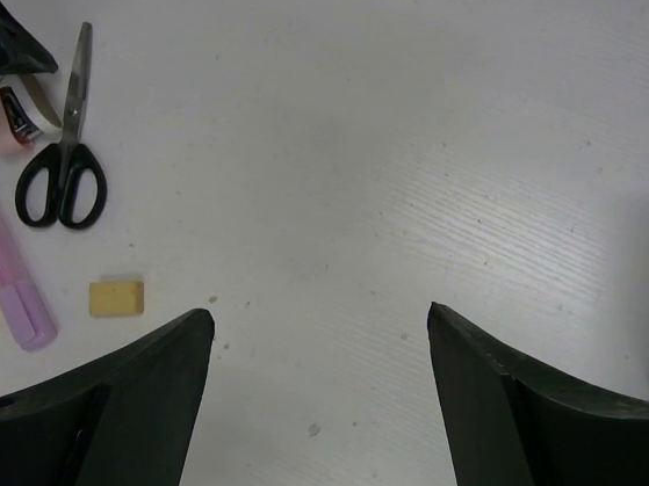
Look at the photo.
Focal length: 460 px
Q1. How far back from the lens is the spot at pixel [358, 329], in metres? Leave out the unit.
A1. 0.295

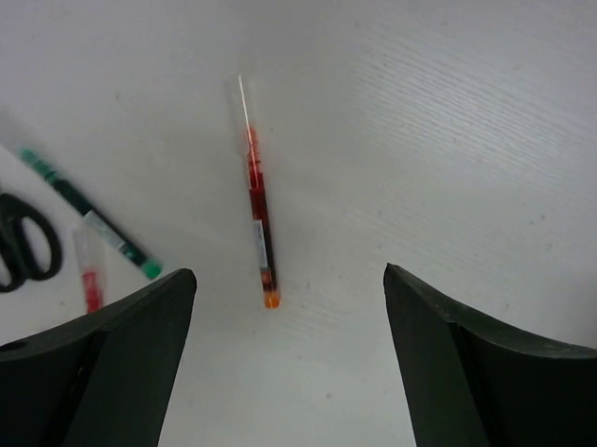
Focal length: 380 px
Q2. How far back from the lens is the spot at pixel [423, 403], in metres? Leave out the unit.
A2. 0.102

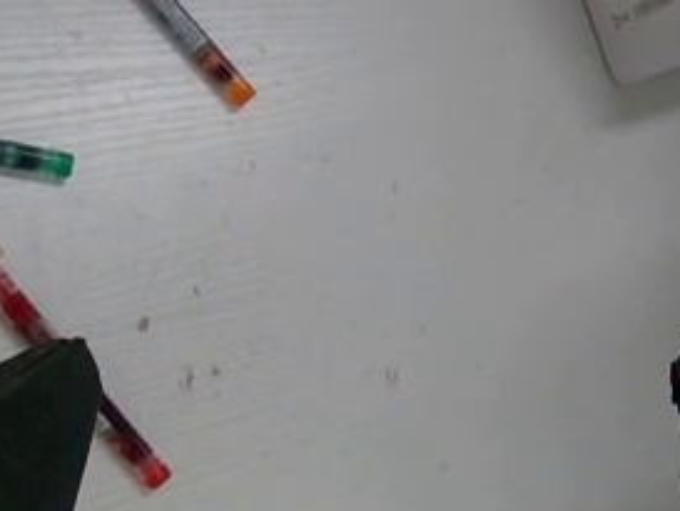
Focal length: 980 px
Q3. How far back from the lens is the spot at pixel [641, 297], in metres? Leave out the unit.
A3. 0.494

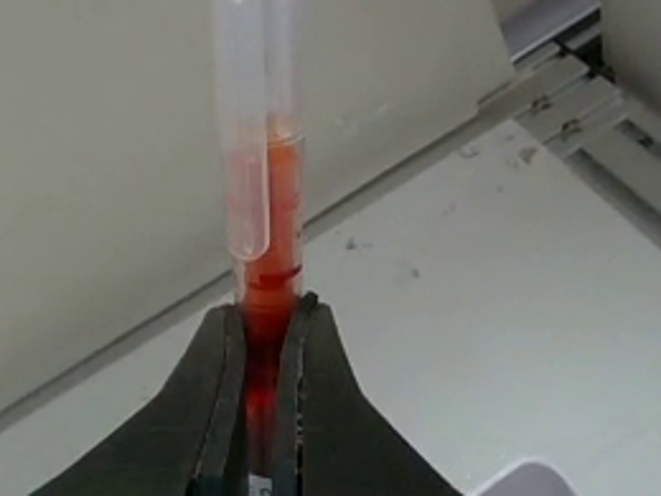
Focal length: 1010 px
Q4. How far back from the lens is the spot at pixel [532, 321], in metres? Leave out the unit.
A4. 0.445

